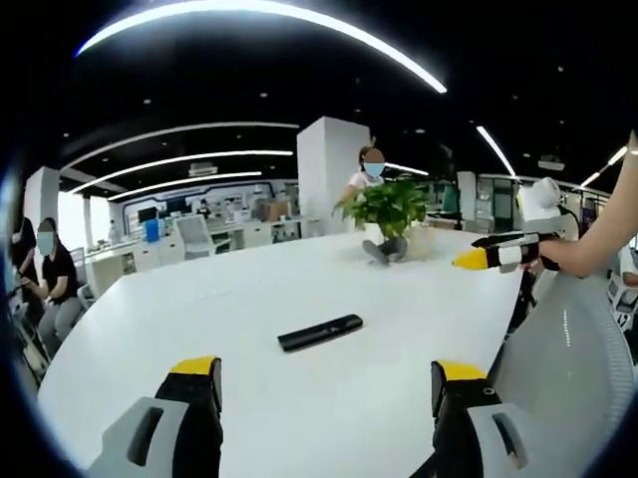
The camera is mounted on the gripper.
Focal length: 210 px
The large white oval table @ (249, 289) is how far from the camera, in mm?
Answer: 560
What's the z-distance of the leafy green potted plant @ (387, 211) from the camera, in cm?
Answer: 75.0
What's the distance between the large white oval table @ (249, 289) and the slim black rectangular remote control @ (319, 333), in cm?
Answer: 31.1
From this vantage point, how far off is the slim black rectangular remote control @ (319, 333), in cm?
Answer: 33.3
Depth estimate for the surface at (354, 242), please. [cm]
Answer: 112.2
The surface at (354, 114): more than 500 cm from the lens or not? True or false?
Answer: False.
